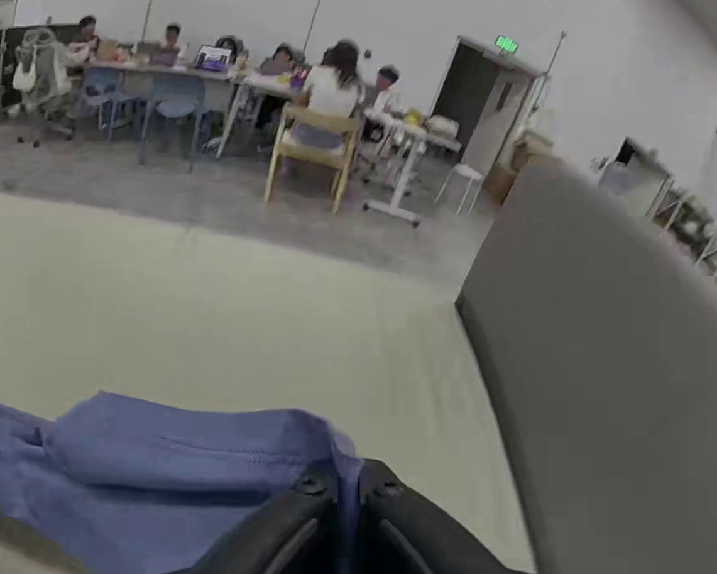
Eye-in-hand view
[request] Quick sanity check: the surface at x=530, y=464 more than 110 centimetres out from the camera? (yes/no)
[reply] No
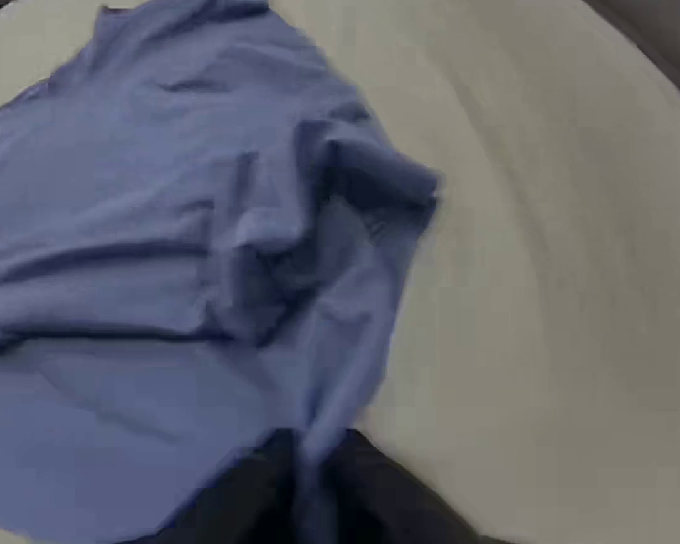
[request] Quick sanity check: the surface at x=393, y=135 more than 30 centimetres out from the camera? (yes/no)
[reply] No
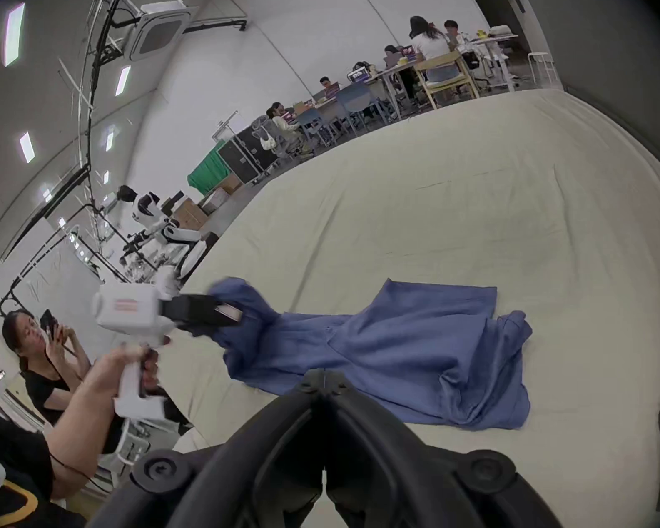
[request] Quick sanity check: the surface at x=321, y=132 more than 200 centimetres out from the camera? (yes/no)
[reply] Yes
